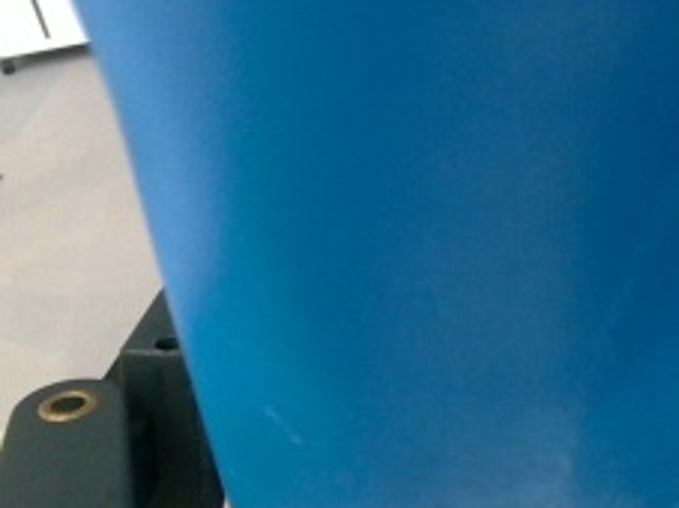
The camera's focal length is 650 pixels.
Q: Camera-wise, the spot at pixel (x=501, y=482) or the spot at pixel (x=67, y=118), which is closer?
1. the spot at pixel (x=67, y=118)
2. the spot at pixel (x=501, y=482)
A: 2
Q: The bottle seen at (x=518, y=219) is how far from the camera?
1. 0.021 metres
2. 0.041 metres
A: 2
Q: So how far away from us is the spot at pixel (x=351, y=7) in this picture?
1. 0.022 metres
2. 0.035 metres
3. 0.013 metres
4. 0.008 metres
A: 2
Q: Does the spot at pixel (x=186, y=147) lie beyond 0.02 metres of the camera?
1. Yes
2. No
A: 1
